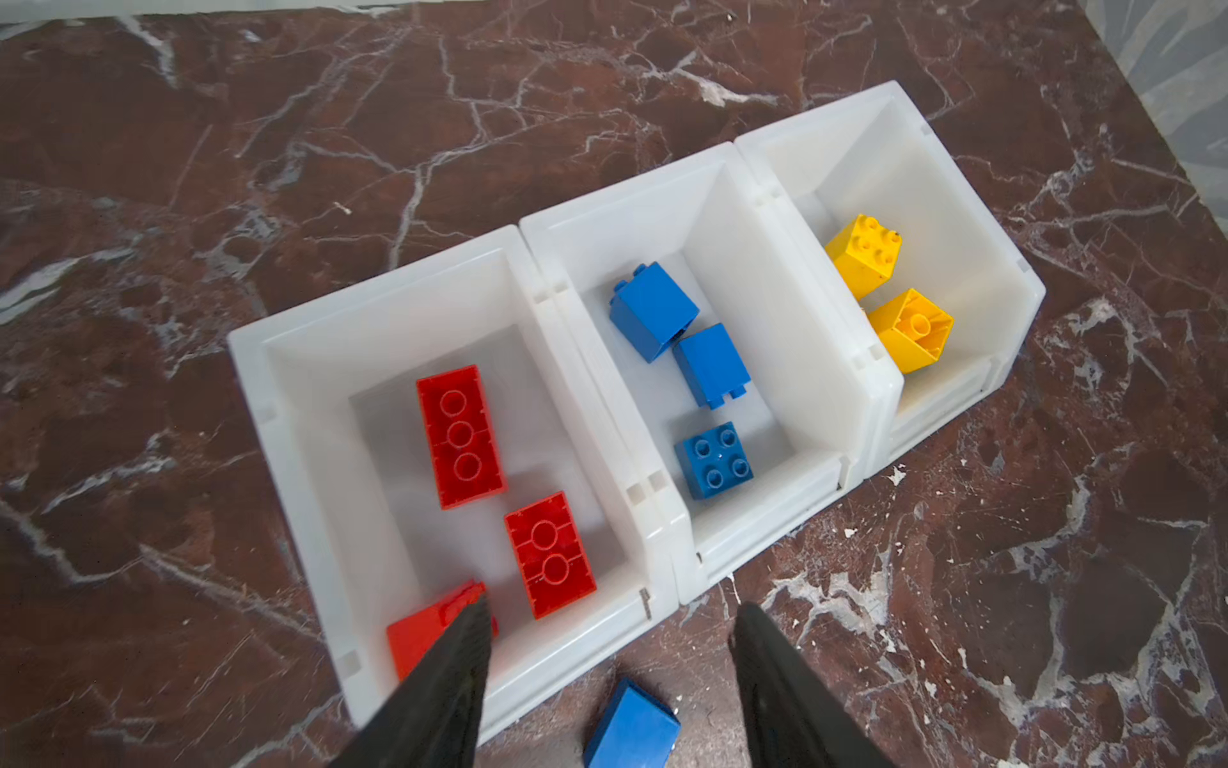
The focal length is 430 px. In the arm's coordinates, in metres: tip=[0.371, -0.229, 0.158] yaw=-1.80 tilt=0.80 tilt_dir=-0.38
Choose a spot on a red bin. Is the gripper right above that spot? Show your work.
Red bin: pixel (265, 373)
Where the gripper would land: (571, 577)
Gap right in the image ≈ -0.122 m
Gap up in the image ≈ 0.074 m
Image right, in the arm's axes = (cos(yaw), sin(yaw)) = (cos(-1.80), sin(-1.80)) = (-0.227, -0.974)
Image up, in the arm's axes = (-sin(yaw), cos(yaw)) = (0.974, -0.227)
Move = gap right · image right + gap up · image up = -0.122 · (-0.227, -0.974) + 0.074 · (0.974, -0.227) = (0.100, 0.102) m
Target = tip + move = (0.371, -0.229) + (0.100, 0.102) = (0.471, -0.127) m
Distance to move = √(0.100² + 0.102²) = 0.143 m
Lined up (within 0.02 m)? 0.143 ≥ 0.02, so no
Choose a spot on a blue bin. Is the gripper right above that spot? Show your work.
Blue bin: pixel (750, 313)
Where the gripper would land: (571, 577)
Gap right in the image ≈ 0.101 m
Gap up in the image ≈ 0.132 m
Image right, in the arm's axes = (cos(yaw), sin(yaw)) = (cos(-1.80), sin(-1.80)) = (-0.227, -0.974)
Image up, in the arm's axes = (-sin(yaw), cos(yaw)) = (0.974, -0.227)
Move = gap right · image right + gap up · image up = 0.101 · (-0.227, -0.974) + 0.132 · (0.974, -0.227) = (0.106, -0.128) m
Target = tip + move = (0.371, -0.229) + (0.106, -0.128) = (0.477, -0.357) m
Distance to move = √(0.106² + (-0.128)²) = 0.166 m
Lined up (within 0.02 m)? 0.166 ≥ 0.02, so no
